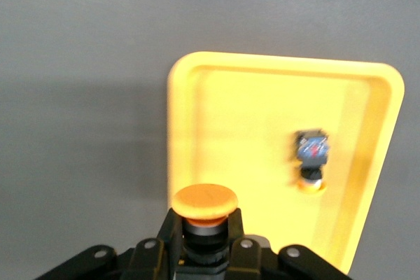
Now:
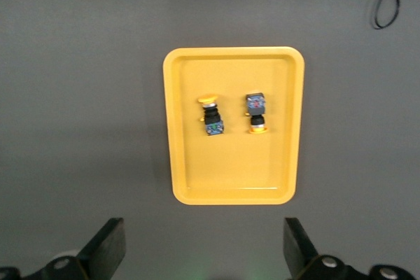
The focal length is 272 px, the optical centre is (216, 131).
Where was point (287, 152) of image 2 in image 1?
[345, 216]
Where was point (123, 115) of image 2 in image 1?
[102, 144]
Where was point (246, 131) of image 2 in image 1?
[291, 183]
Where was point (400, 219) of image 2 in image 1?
out of view
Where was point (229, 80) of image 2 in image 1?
[273, 105]
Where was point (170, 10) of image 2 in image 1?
out of view
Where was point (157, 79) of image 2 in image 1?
[159, 95]
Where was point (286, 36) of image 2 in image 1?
[377, 43]
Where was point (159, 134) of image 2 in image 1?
[156, 175]
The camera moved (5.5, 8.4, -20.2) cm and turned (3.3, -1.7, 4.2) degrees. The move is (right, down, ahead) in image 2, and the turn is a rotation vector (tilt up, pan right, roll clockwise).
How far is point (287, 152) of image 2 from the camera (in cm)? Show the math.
In image 1: (345, 216)
Lens distortion: small
With the camera's turn undone = (345, 216) rotated by (-3.3, 1.7, -4.2) degrees = (364, 225)
Disparity in x = 364 - 287 = 77 px
Pixels from centre = 364 - 216 = 148 px
Depth = (focal length * move right - pixels from centre * move ahead) / disparity = (272 * 5.5 - 148 * (-20.2)) / 77 = (1496 - (-2989.6)) / 77 = 4485.6 / 77 = 58.3 cm
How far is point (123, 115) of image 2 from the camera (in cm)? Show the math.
In image 1: (102, 144)
Lens distortion: small
With the camera's turn undone = (102, 144) rotated by (-3.3, 1.7, -4.2) degrees = (113, 167)
Disparity in y = 167 - 115 = 52 px
Pixels from centre = 167 - 131 = 36 px
Depth = (focal length * move down - pixels from centre * move ahead) / disparity = (272 * 8.4 - 36 * (-20.2)) / 52 = (2284.8 - (-727.2)) / 52 = 3012 / 52 = 57.9 cm
